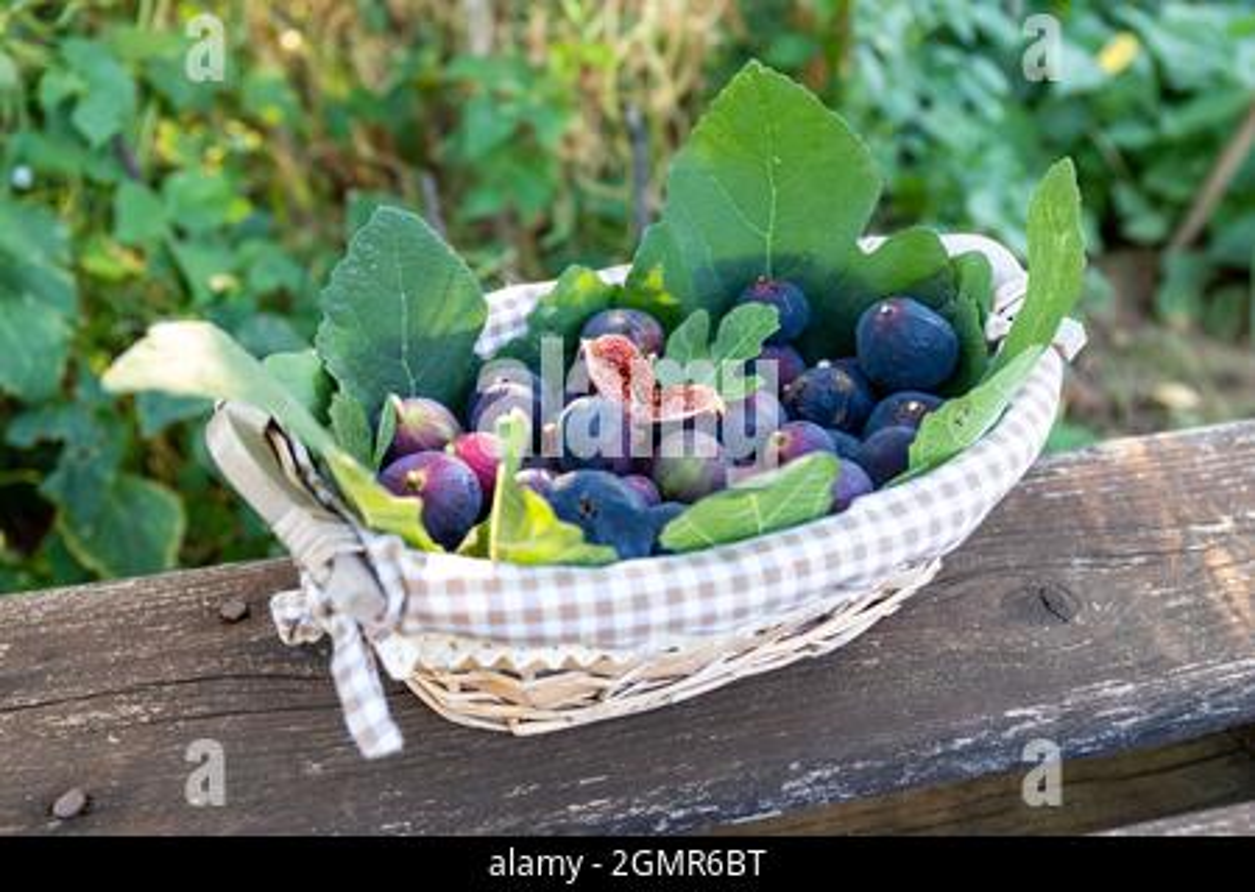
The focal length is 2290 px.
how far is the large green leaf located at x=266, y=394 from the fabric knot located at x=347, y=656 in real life 4.5 in.
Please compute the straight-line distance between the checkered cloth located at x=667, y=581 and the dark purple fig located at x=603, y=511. 2.0 in.
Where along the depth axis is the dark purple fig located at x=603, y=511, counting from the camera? 37.9 in.
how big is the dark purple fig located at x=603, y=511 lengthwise 1.9 in.
